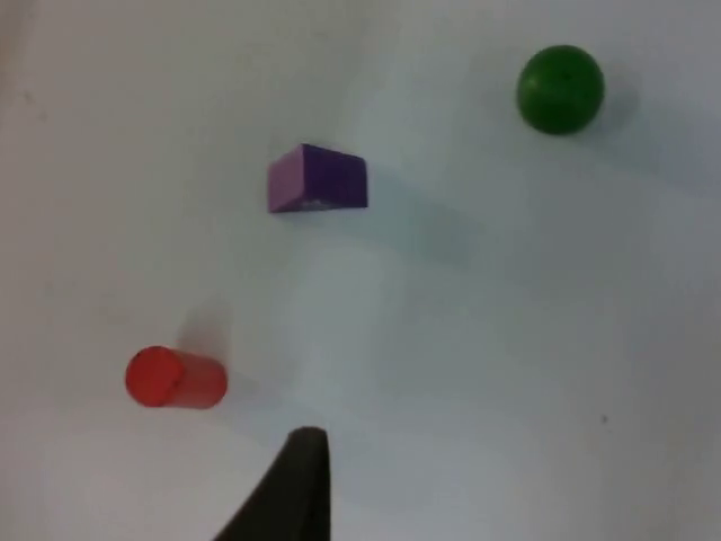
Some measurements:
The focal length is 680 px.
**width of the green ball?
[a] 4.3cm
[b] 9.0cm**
a

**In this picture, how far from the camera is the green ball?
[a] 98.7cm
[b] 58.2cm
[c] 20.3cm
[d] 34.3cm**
d

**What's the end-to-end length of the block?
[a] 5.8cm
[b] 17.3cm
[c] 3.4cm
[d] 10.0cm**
a

